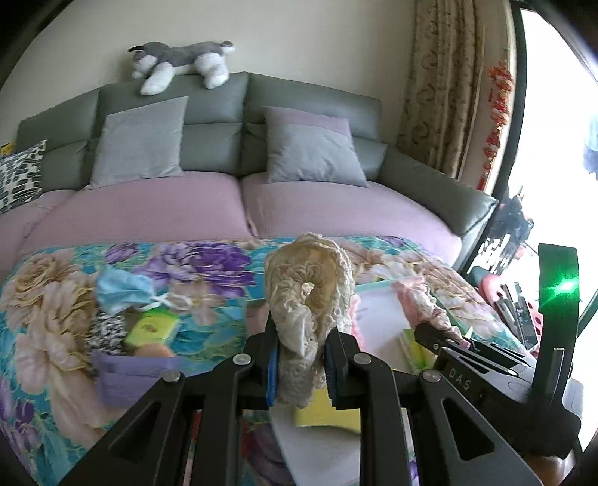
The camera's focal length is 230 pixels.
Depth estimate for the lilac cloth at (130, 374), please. It's roughly 156 millimetres from the lens.
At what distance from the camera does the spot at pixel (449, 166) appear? Looks like 987 millimetres.
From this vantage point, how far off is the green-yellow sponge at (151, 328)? It's about 215 millimetres away.
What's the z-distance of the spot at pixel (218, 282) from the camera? Roughly 328 millimetres.
